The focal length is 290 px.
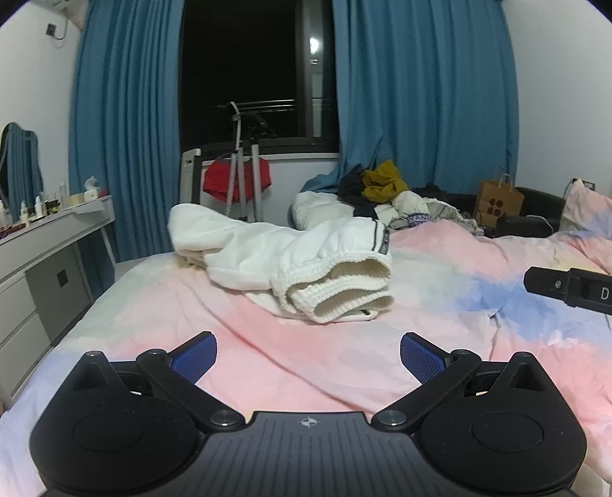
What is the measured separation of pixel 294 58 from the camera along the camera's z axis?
5.288ft

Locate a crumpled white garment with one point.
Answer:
[291,264]

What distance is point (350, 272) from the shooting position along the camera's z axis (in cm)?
46.1

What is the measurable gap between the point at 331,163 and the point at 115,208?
1.482 metres

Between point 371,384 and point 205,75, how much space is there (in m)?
2.136

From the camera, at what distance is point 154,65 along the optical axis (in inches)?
52.08

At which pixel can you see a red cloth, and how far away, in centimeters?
(237, 180), 152.6 centimeters

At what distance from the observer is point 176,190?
161.6 centimetres

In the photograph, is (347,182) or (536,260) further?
(347,182)

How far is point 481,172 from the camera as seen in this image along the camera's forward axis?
5.503ft

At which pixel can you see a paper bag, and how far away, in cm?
(497, 199), 147.5 cm

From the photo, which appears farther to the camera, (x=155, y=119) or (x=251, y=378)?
(x=155, y=119)

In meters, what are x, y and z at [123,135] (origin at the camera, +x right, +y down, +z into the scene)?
(-1.214, -0.845, 1.439)

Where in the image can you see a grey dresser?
(46,260)

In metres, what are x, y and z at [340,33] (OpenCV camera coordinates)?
(0.203, -1.401, 1.296)

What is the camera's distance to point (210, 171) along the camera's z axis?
5.039ft

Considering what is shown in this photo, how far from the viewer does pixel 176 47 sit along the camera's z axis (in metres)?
1.341

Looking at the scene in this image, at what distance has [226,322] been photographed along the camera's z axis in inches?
16.67

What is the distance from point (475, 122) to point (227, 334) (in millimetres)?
2042

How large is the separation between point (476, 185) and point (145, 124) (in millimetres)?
2287

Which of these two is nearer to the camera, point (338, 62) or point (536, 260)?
point (536, 260)
